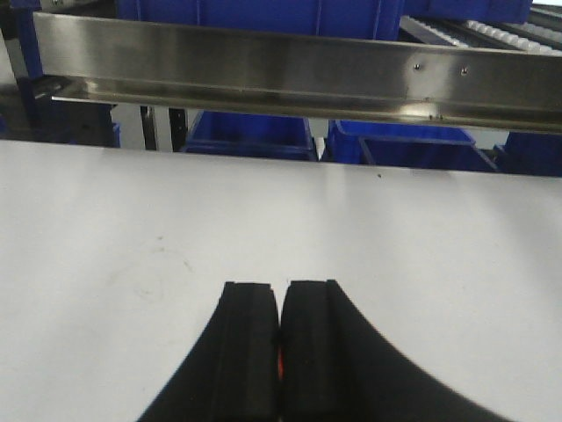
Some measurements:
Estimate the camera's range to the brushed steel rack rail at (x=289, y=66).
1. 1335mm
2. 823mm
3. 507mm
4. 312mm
3
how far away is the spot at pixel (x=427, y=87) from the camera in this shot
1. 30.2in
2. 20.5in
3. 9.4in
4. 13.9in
2
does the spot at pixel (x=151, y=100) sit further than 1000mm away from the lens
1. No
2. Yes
1
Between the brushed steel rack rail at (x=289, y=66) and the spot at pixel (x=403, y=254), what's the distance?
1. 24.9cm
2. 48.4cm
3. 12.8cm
1
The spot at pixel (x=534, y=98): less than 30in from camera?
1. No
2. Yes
2
